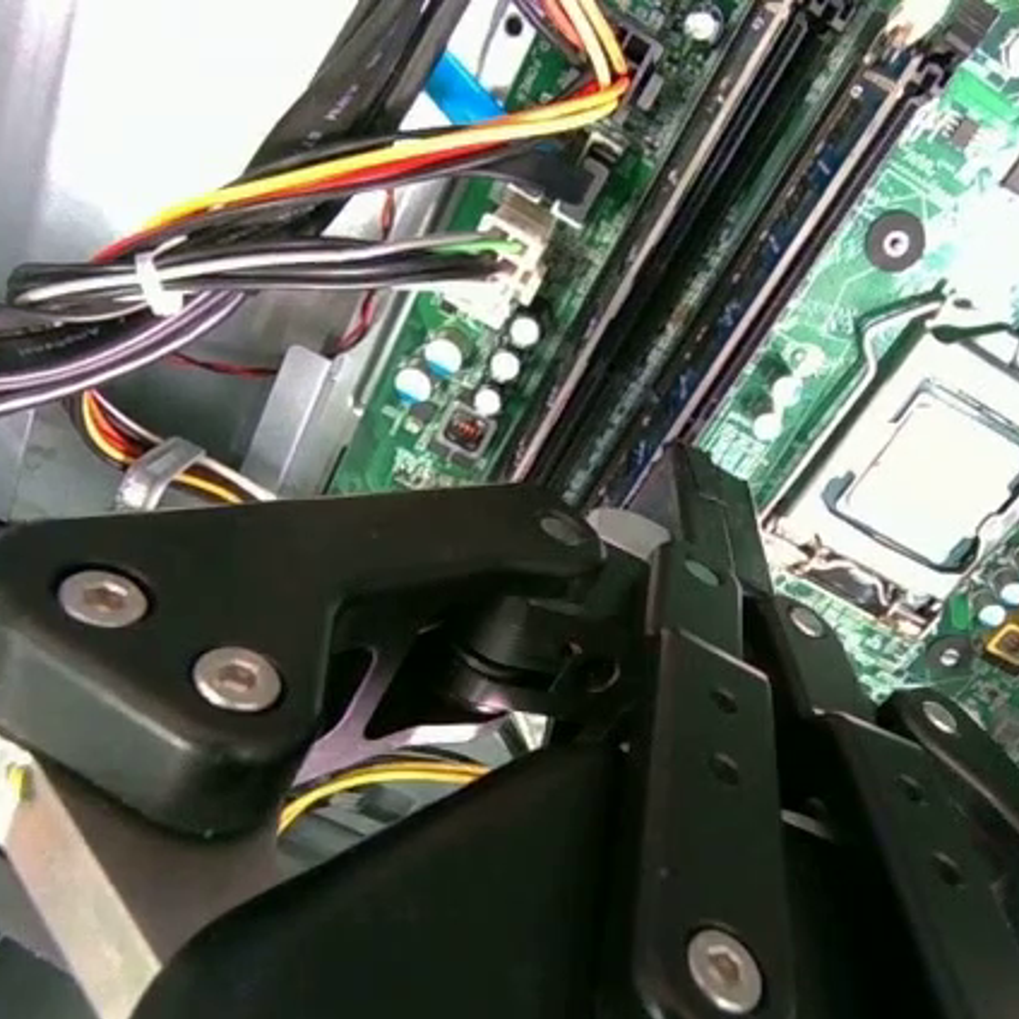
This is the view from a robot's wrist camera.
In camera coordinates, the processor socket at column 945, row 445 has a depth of 0.209 meters.
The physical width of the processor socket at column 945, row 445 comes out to 0.048 meters.
